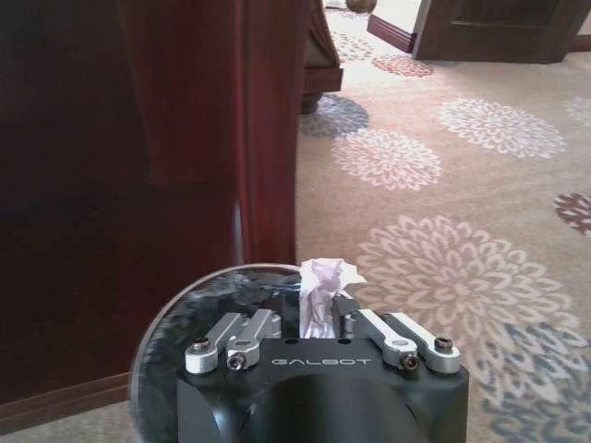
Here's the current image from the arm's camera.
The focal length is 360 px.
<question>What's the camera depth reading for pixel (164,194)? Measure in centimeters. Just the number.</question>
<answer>76.4</answer>
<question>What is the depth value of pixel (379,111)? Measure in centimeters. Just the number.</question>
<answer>130.4</answer>
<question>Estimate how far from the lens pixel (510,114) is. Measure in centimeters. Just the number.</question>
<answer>137.5</answer>
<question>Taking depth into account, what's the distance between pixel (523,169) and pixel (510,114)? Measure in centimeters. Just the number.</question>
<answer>40.8</answer>
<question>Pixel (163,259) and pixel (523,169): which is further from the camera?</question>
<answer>pixel (523,169)</answer>
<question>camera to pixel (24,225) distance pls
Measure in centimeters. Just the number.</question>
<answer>67.0</answer>
